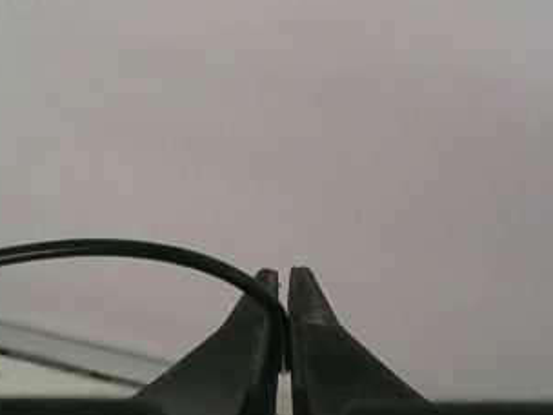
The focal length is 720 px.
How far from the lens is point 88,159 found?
48.8 centimetres

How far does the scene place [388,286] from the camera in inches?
21.05

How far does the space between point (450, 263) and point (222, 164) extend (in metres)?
0.176

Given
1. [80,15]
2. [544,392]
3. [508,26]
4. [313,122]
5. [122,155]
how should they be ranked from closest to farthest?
[508,26]
[80,15]
[313,122]
[122,155]
[544,392]

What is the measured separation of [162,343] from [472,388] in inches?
10.69

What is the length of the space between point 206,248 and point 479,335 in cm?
22.5

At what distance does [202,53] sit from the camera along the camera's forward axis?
413mm

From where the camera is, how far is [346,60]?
1.317 ft

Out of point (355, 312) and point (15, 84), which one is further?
point (355, 312)

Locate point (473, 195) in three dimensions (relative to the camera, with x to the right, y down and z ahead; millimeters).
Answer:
(127, -8, 458)

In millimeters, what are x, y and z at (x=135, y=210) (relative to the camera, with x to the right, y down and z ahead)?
(-101, 2, 517)

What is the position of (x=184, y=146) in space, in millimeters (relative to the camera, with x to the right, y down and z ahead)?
(-59, -40, 467)

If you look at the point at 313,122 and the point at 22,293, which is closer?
the point at 313,122

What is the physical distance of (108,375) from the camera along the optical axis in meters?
0.615

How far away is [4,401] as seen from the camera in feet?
0.112

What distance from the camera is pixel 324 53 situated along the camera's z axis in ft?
1.312

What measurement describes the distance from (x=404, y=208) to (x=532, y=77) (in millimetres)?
125

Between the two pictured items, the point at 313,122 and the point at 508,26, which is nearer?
the point at 508,26

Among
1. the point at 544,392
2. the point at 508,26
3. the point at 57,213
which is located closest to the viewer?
the point at 508,26

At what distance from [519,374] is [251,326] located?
538mm

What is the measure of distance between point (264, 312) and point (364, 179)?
13.87 inches

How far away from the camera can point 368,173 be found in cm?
45.9

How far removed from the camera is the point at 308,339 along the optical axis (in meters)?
0.102
